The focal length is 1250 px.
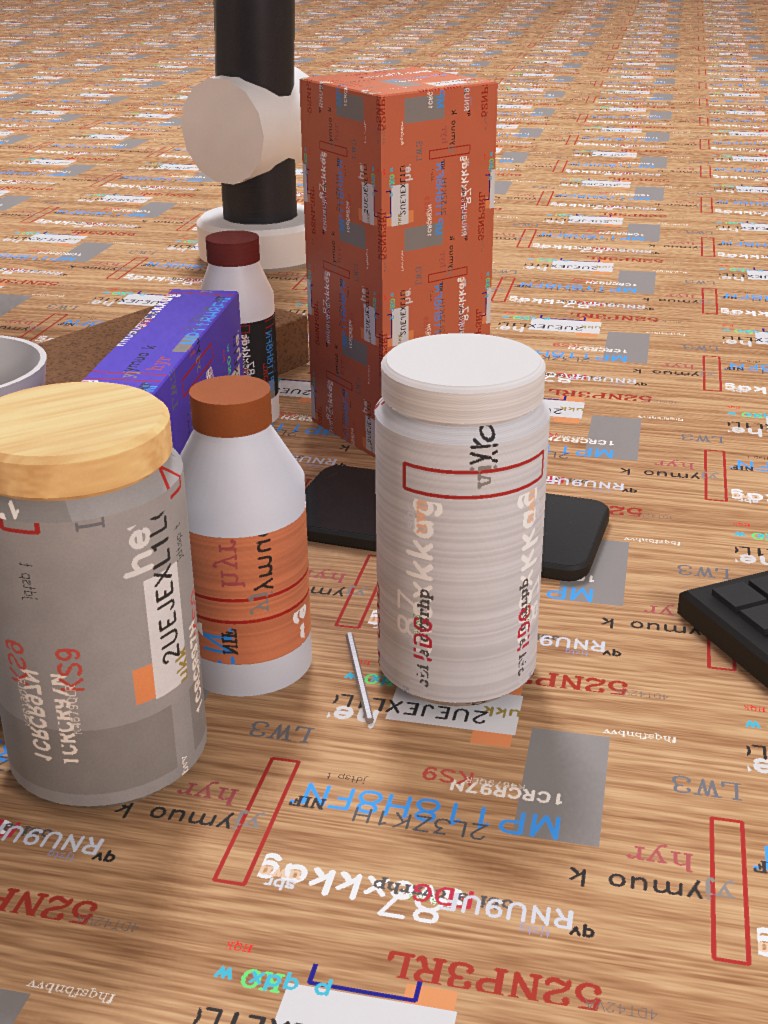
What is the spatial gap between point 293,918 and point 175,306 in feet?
1.17

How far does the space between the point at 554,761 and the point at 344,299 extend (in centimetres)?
31.3

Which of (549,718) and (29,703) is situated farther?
(549,718)

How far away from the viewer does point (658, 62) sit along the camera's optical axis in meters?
2.14

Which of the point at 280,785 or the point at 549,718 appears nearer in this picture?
the point at 280,785

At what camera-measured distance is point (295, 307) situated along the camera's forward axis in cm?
94.0

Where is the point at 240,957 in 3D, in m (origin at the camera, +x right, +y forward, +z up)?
(-0.043, 0.375, -0.134)

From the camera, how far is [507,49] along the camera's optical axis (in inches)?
91.30

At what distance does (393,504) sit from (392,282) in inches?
8.78

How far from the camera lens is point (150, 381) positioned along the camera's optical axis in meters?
0.55

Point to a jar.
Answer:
[460, 515]

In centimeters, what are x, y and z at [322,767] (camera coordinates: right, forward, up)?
(-2.2, 45.4, -9.3)

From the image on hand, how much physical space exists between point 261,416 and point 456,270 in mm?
243

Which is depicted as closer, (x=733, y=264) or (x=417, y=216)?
(x=417, y=216)

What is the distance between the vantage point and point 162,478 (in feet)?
1.31

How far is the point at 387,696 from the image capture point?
19.41 inches

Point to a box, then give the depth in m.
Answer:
(392, 225), 0.631 m

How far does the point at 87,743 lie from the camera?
41.5 cm

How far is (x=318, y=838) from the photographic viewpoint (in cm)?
42.1
